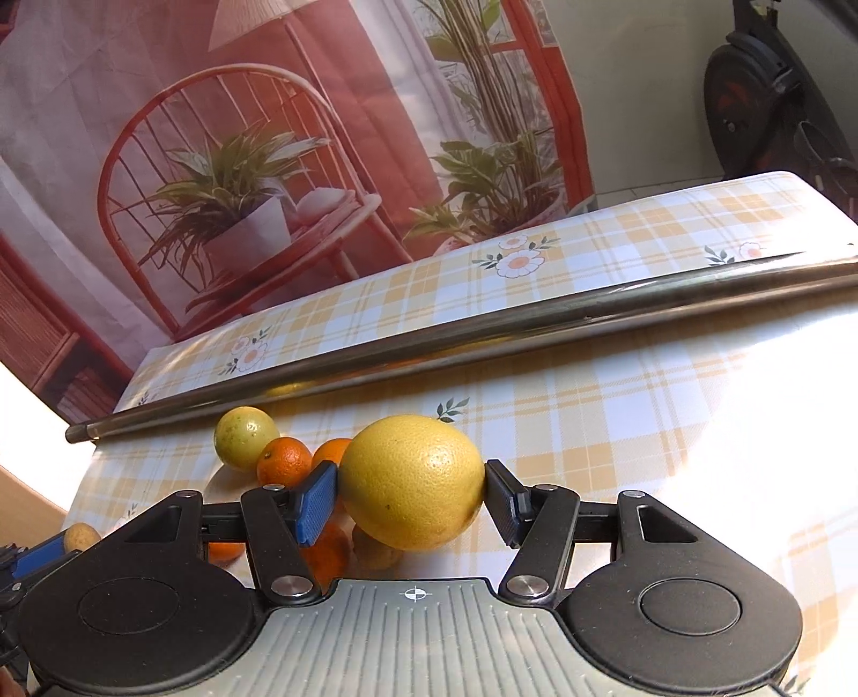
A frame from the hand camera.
1. For my lab report, what is the width of the big yellow fruit at (412, 475) in centimeters? Reply in plain English.
It's about 5.0cm across.
2. How far away does the small orange at (284, 460) sit from the point where this was shot in centimeters? Reply in plain English.
Maybe 22.8cm.
